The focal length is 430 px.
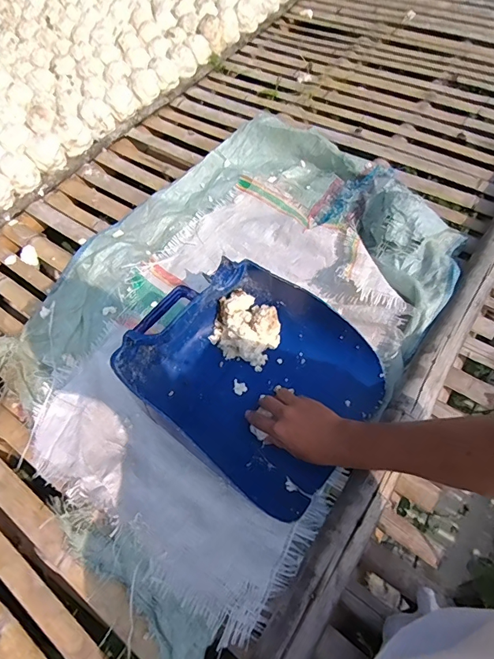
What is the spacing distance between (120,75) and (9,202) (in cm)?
48.4

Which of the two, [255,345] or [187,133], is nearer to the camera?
[255,345]

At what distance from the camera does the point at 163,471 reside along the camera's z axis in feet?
2.128

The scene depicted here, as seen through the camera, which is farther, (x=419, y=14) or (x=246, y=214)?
(x=419, y=14)

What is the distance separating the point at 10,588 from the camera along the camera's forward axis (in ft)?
1.893

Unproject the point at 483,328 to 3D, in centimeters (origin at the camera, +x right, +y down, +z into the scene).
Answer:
(40.9, -0.2, 73.6)

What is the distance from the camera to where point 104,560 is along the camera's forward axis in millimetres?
575

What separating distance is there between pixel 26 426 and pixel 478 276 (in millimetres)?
799

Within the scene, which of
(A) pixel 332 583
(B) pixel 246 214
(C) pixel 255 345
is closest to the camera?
(A) pixel 332 583

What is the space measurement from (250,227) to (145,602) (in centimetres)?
68.6

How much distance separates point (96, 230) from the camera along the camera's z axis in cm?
96.0

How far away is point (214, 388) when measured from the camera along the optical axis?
0.713 m

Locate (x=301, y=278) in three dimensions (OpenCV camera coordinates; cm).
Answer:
(10.7, -10.0, 83.1)

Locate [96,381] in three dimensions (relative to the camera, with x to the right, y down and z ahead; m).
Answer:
(-0.252, 0.088, 0.714)

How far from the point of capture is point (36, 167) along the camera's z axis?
3.291 ft

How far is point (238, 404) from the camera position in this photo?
693 millimetres

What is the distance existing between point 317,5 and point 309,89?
20.88 inches

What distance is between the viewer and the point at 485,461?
41.3 centimetres

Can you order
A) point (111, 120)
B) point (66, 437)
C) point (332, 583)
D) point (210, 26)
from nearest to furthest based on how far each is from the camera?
point (332, 583), point (66, 437), point (111, 120), point (210, 26)

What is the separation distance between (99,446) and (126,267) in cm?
36.4

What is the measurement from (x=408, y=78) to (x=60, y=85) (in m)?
0.945

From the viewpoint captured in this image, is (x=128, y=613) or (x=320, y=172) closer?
(x=128, y=613)

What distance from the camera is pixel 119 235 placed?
35.79 inches
